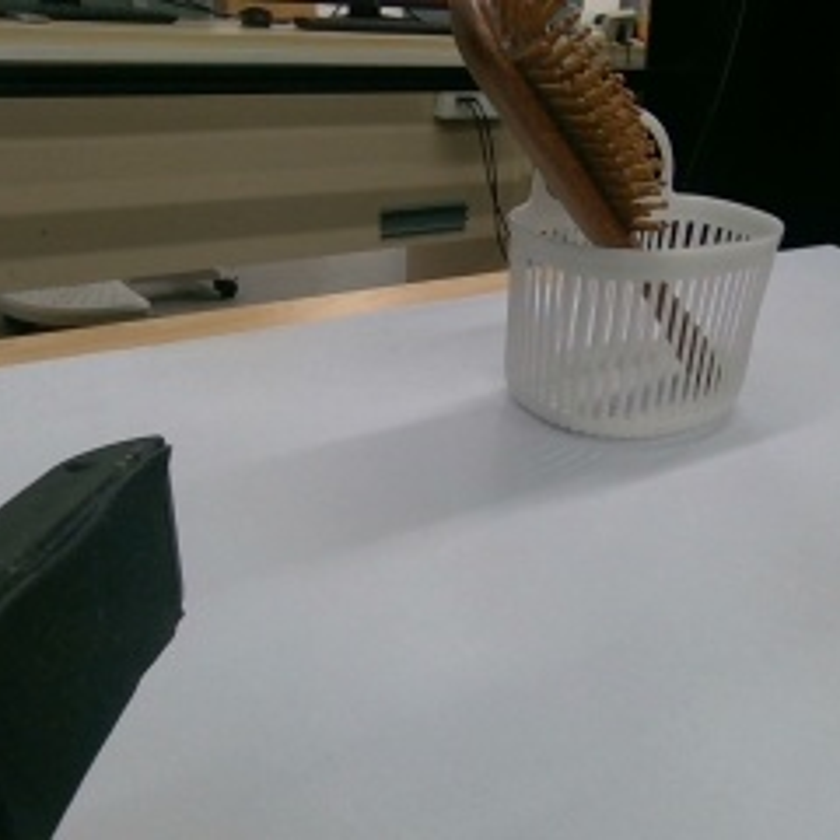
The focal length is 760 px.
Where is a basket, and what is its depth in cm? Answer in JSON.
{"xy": [631, 316], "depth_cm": 32.5}
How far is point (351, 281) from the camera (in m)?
2.309
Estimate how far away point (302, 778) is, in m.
0.198
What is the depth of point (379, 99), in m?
1.486
